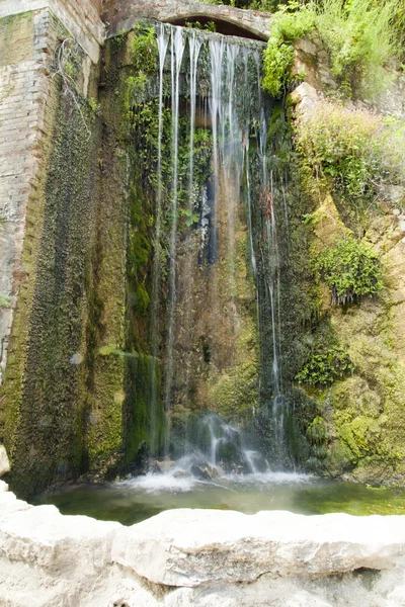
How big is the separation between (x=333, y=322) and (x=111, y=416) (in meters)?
3.19

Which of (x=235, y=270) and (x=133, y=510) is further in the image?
(x=235, y=270)

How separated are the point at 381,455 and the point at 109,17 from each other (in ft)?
24.6

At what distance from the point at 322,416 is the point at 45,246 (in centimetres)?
401

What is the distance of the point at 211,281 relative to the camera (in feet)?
22.0

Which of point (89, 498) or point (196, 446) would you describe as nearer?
point (89, 498)

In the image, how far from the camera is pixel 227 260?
673 cm

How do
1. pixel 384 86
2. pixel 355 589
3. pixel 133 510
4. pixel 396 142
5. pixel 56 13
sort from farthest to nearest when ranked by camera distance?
pixel 384 86 → pixel 396 142 → pixel 56 13 → pixel 133 510 → pixel 355 589

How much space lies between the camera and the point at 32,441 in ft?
13.1

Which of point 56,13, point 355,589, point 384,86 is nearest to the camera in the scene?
point 355,589

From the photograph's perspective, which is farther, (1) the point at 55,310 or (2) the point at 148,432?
(2) the point at 148,432

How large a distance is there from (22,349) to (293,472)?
365cm

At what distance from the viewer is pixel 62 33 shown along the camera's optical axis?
488 centimetres

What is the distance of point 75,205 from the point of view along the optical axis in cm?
490

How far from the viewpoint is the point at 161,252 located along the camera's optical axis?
6.39m

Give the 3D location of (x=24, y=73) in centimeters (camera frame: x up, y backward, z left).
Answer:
(255, -455, 197)

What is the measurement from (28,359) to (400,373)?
4.39 meters

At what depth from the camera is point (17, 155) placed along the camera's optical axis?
4324mm

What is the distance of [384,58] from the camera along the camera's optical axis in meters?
7.37

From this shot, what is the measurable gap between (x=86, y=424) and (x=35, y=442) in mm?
875

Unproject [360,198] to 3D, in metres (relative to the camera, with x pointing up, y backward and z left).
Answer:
(1.54, -6.01, -2.32)

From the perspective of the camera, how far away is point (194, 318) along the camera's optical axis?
259 inches

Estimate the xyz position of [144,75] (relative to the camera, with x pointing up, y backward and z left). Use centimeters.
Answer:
(345, -620, 88)
